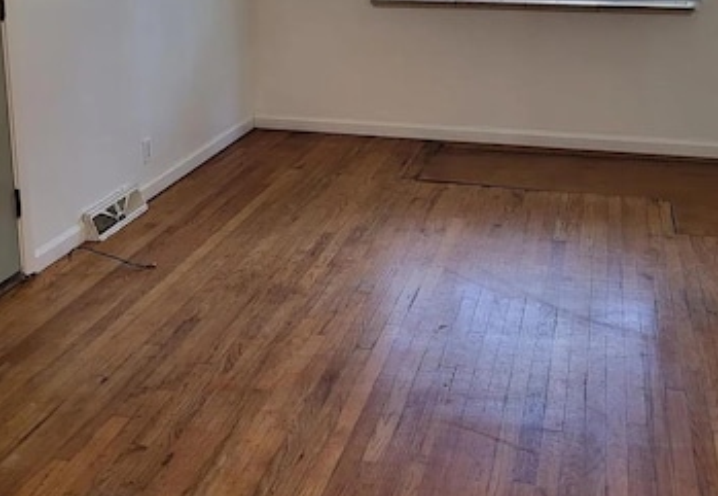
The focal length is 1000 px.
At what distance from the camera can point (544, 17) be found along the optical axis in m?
5.45

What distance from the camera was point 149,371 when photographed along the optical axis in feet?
10.1

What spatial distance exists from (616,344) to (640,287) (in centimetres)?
54

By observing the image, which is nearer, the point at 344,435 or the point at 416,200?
the point at 344,435

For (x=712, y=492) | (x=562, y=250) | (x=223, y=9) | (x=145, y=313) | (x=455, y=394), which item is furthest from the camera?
(x=223, y=9)

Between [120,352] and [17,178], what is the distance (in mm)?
886

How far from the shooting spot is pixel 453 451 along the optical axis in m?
2.67

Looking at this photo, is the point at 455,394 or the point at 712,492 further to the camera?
the point at 455,394

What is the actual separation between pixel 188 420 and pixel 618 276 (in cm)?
183

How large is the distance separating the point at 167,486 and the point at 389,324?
3.76 ft

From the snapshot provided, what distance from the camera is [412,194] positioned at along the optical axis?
486 centimetres

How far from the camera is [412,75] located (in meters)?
5.77

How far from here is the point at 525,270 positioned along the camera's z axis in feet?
12.9

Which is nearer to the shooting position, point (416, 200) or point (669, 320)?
point (669, 320)

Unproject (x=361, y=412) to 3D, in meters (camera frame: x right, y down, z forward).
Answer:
(0.01, 0.46, 2.86)

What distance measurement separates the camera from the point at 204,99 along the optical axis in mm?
5322

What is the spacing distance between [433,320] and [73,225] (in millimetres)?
1555

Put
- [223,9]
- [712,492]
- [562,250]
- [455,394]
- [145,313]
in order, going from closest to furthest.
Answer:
[712,492]
[455,394]
[145,313]
[562,250]
[223,9]

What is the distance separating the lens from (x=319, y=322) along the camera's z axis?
3443 mm

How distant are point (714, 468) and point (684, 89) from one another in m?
3.28

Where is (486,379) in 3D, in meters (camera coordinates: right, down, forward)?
(0.38, 0.39, 3.06)

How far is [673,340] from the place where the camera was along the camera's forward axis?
331 cm

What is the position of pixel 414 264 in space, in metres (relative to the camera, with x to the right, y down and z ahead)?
(0.22, 0.06, 3.98)
